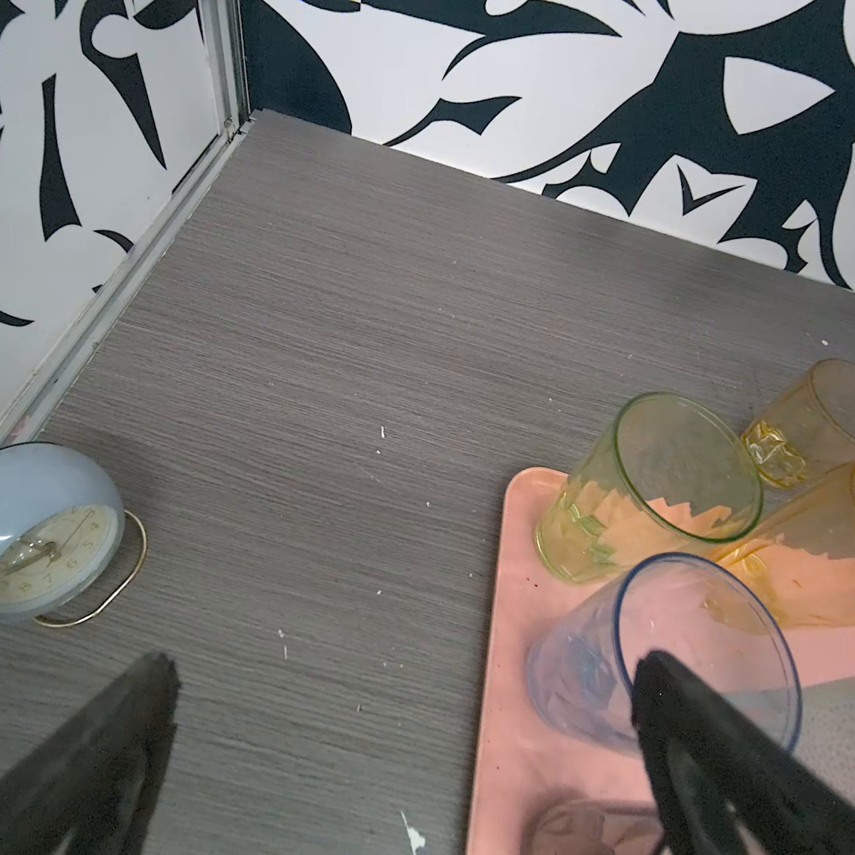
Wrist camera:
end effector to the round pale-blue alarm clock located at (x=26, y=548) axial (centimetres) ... 13.4
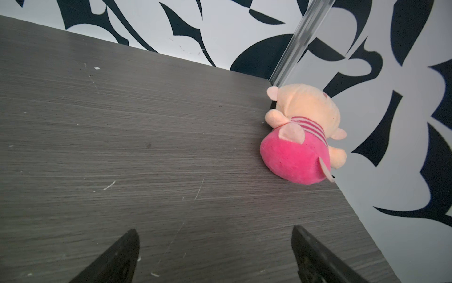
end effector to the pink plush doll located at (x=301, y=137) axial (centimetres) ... 11.1
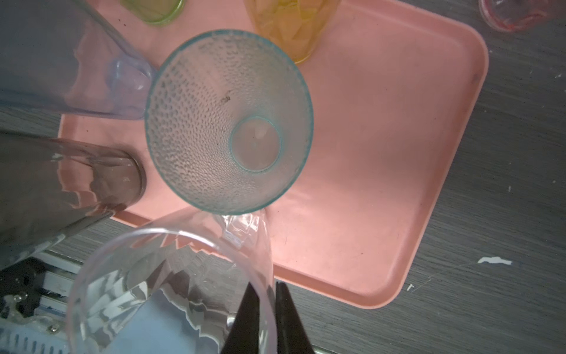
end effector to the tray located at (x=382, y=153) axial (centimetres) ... 12.8
